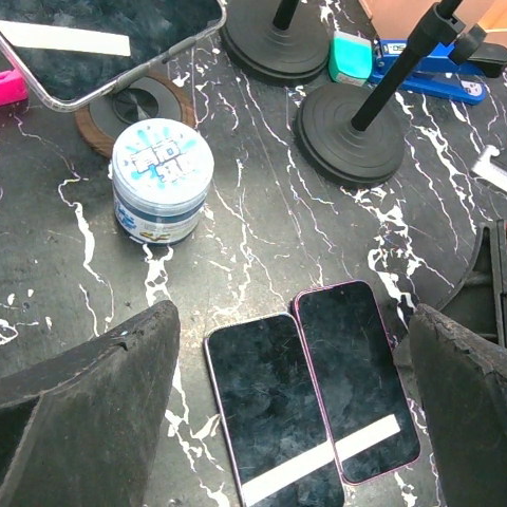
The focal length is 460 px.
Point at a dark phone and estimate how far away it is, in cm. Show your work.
Pixel: (273, 412)
Opposite edges: (224, 430), (319, 407)
Span in pixels = √((319 − 224)² + (430 − 407)²) = 98 px
Real span ≈ 7.0 cm
Depth = focal length × real span ÷ span in pixels = 460 × 7.0 ÷ 98 = 32.9 cm
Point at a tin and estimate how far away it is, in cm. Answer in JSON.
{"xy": [163, 180], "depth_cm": 29.0}
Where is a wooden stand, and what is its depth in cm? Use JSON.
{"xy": [133, 108], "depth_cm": 36.6}
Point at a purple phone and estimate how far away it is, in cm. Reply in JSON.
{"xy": [358, 380], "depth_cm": 35.2}
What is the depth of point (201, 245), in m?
0.36
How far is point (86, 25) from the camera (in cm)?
28.0
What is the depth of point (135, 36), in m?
0.30
